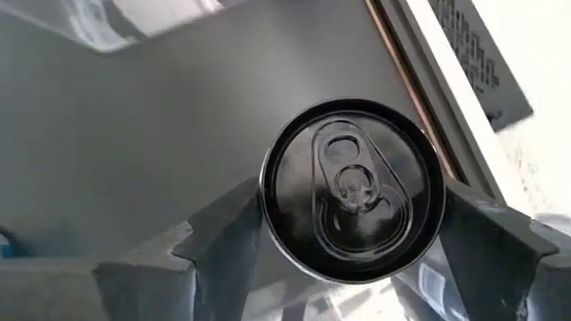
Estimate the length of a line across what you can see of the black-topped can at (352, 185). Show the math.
Real size: about 5.5 cm
Opposite edges: (352, 99), (352, 282)
Size in the image = 282 - 99 = 183 px
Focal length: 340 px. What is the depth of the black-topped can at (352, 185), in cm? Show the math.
Depth = focal length * real size / size in the image = 340 * 5.5 / 183 = 10.2 cm
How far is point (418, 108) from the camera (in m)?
0.268
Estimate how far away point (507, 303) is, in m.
0.069
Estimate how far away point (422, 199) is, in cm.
10.4
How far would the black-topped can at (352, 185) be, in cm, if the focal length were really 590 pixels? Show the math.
Depth = focal length * real size / size in the image = 590 * 5.5 / 183 = 17.7 cm
